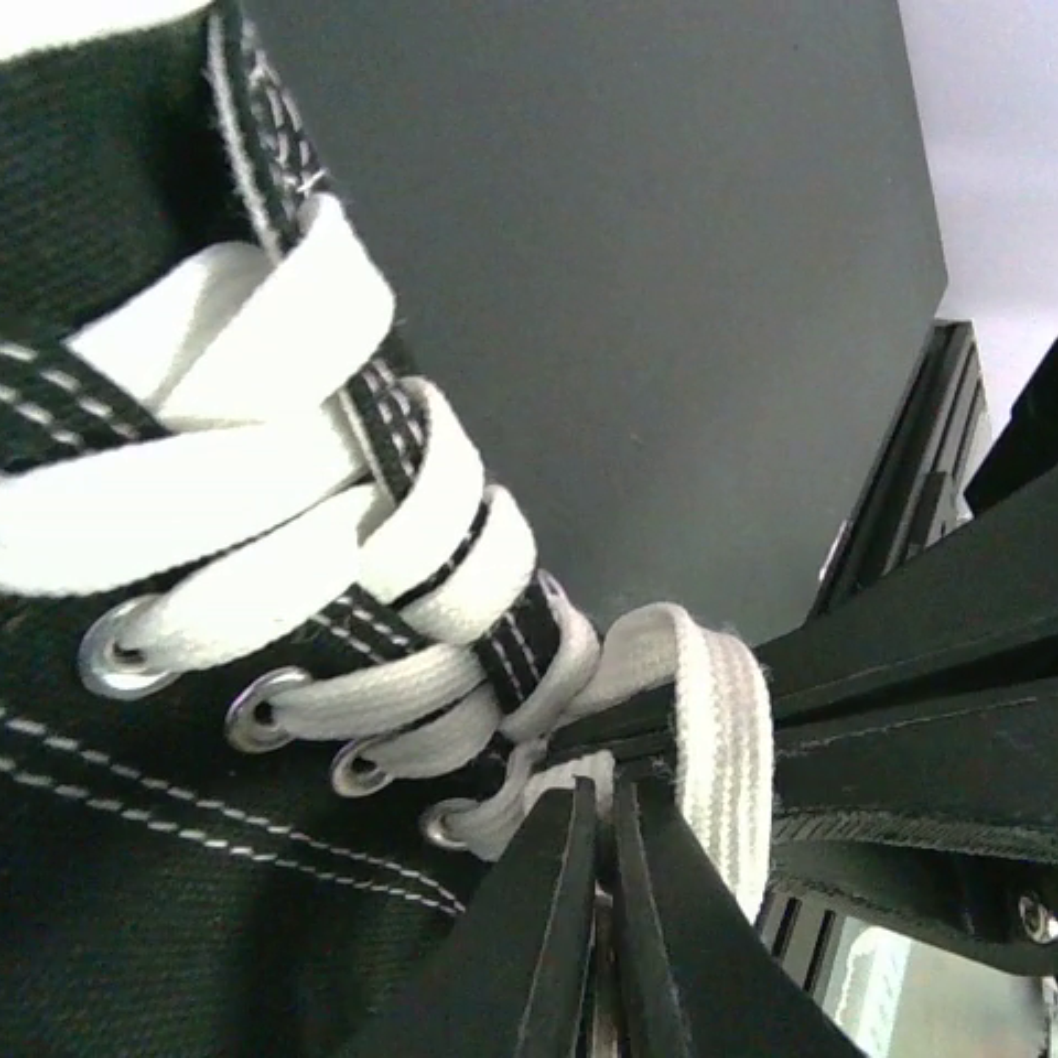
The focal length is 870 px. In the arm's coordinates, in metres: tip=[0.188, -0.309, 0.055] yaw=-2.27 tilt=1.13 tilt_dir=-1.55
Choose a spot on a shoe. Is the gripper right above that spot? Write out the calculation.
Shoe: at (221, 585)
Going straight down, the gripper lands at: (489, 824)
Offset right in the picture ≈ -0.043 m
Offset up in the picture ≈ 0.024 m
Picture right, in the arm's axes = (cos(yaw), sin(yaw)) = (cos(-2.27), sin(-2.27)) = (-0.644, -0.765)
Picture up, in the arm's axes = (-sin(yaw), cos(yaw)) = (0.765, -0.644)
Move = offset right · picture right + offset up · picture up = -0.043 · (-0.644, -0.765) + 0.024 · (0.765, -0.644) = (0.046, 0.017) m
New position = tip + move = (0.188, -0.309) + (0.046, 0.017) = (0.234, -0.292) m
Distance to move = √(0.046² + 0.017²) = 0.049 m
Lined up (within 0.02 m)? 0.049 ≥ 0.02, so no
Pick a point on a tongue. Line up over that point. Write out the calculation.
Tongue: at (58, 170)
Going straight down, the gripper lands at: (489, 824)
Offset right in the picture ≈ -0.060 m
Offset up in the picture ≈ 0.051 m
Picture right, in the arm's axes = (cos(yaw), sin(yaw)) = (cos(-2.27), sin(-2.27)) = (-0.644, -0.765)
Picture up, in the arm's axes = (-sin(yaw), cos(yaw)) = (0.765, -0.644)
Move = offset right · picture right + offset up · picture up = -0.060 · (-0.644, -0.765) + 0.051 · (0.765, -0.644) = (0.078, 0.013) m
New position = tip + move = (0.188, -0.309) + (0.078, 0.013) = (0.266, -0.296) m
Distance to move = √(0.078² + 0.013²) = 0.079 m
Already lined up (within 0.02 m)? 0.079 ≥ 0.02, so no
